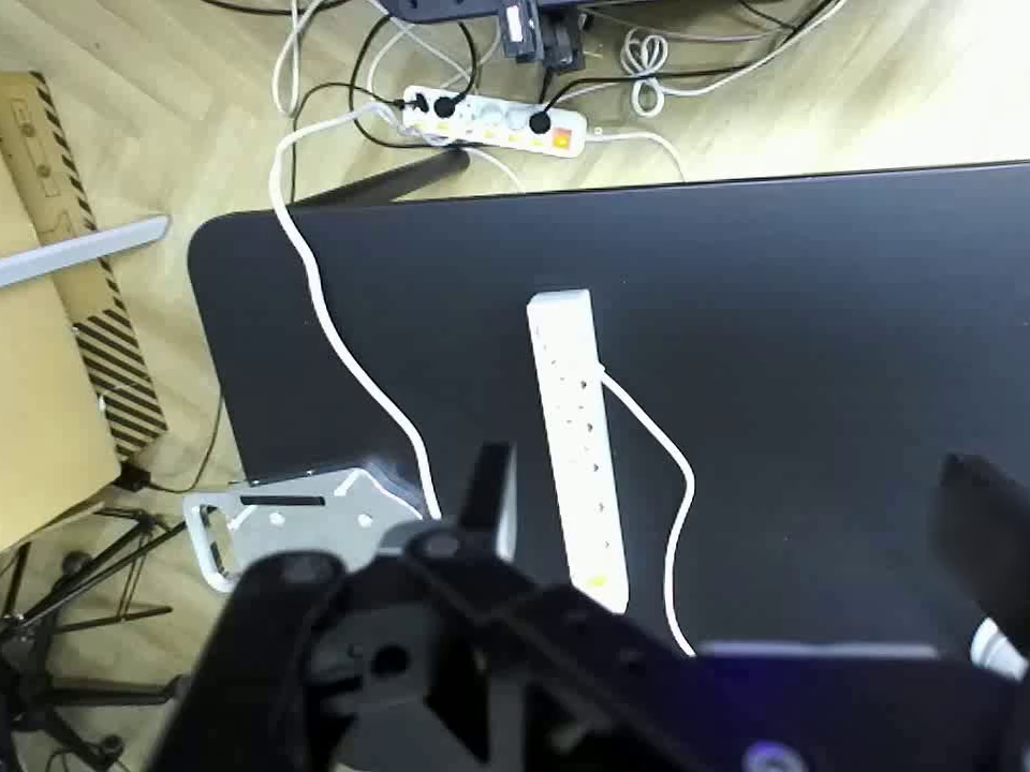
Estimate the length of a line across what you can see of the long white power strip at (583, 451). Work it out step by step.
True span ≈ 5.6 cm
Edge pixels: (550, 457), (610, 448)
Apparent span = √((610 − 550)² + (457 − 448)²) = 61 px
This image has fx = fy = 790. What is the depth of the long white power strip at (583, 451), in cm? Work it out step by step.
Distance from the camera = focal length × true span ÷ apparent span = 790 × 5.6 ÷ 61 = 72.5 cm
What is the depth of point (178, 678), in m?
2.011
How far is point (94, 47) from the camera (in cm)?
144.2
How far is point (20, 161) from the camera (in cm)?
147.3
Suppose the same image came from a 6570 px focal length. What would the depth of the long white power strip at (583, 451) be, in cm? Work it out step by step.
Distance from the camera = focal length × true span ÷ apparent span = 6570 × 5.6 ÷ 61 = 603.1 cm
